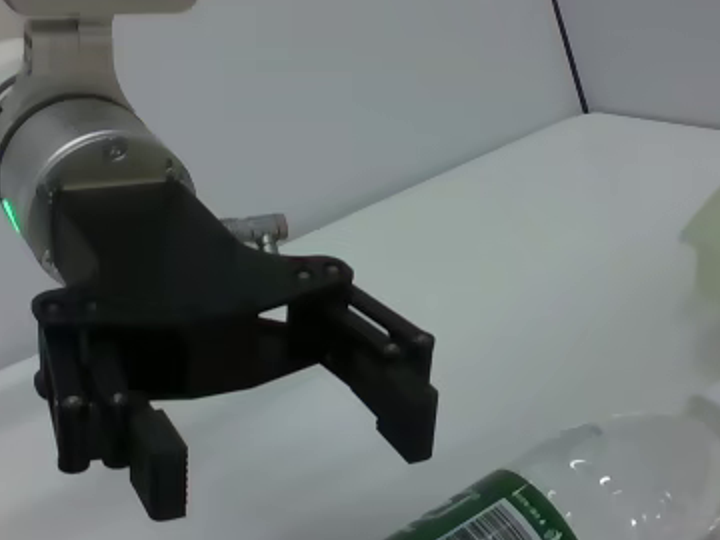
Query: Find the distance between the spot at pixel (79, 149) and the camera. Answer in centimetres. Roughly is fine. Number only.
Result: 39
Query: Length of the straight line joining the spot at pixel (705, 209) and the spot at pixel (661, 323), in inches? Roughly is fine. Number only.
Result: 3
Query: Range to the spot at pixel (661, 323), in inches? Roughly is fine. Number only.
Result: 24
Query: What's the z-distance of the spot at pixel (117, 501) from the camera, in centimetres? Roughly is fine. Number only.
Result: 62
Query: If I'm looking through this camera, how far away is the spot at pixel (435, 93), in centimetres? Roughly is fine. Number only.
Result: 97
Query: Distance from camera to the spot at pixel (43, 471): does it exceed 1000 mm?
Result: no
